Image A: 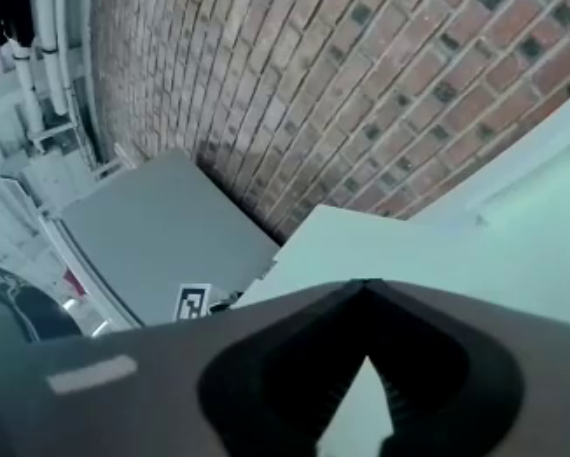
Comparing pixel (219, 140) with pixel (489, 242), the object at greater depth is pixel (219, 140).
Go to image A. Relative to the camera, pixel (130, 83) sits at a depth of 45.1 inches.
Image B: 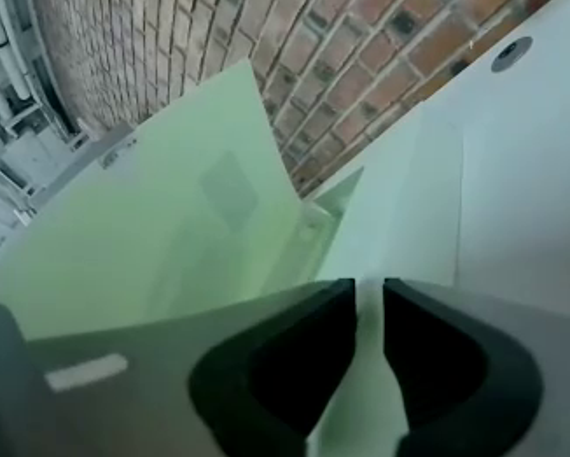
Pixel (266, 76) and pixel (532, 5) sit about 20.3 inches from each other.
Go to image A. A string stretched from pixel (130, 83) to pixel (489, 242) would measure 60.2 inches.
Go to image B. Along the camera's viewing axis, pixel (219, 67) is 22.7 inches out.
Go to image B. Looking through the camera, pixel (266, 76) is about 20.5 inches away.
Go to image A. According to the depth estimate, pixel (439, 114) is 17.0 inches from the camera.
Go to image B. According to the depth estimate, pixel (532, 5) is 6.0 inches from the camera.
